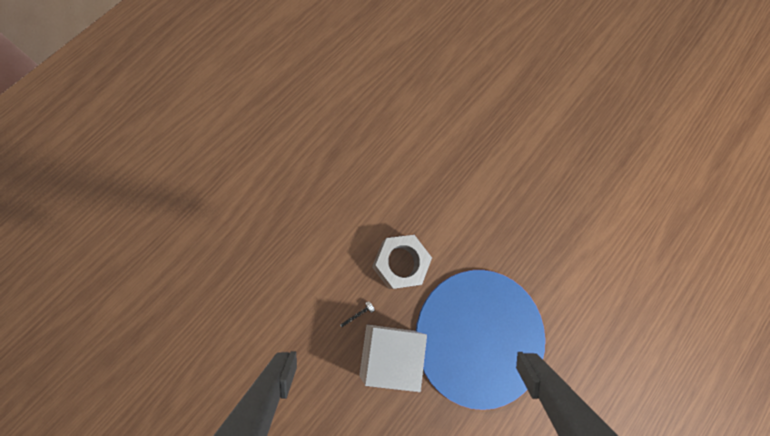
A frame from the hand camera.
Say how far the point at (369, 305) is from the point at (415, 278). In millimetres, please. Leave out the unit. 35
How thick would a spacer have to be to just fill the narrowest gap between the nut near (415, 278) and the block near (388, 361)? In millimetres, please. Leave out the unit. 25
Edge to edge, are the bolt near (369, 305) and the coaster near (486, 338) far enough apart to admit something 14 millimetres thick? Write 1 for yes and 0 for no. 1
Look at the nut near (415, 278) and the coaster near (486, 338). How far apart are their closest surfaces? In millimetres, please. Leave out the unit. 11
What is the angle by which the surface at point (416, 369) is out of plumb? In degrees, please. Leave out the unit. 90
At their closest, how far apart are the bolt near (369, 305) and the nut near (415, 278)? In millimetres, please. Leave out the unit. 16
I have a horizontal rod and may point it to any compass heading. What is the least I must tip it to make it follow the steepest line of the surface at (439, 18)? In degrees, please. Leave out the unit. 0
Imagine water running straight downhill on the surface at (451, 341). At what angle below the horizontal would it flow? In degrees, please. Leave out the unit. 0
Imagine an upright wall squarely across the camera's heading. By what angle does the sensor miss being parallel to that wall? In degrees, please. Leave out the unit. 76
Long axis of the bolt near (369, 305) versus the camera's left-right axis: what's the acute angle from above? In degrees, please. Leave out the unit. 32
